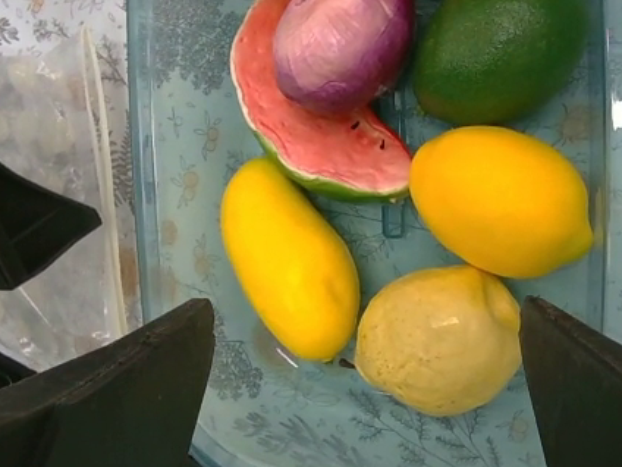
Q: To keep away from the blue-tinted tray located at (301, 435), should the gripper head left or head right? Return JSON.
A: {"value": "right"}
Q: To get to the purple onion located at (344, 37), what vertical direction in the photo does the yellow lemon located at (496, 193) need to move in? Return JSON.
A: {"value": "up"}
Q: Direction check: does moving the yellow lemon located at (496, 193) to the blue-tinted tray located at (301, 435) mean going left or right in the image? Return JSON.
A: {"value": "left"}
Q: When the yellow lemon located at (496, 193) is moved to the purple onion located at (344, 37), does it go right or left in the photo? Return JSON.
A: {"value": "left"}
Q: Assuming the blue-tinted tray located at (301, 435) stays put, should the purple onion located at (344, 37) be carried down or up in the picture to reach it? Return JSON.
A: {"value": "down"}
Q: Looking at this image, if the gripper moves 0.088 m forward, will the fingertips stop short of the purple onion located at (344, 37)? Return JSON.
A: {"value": true}
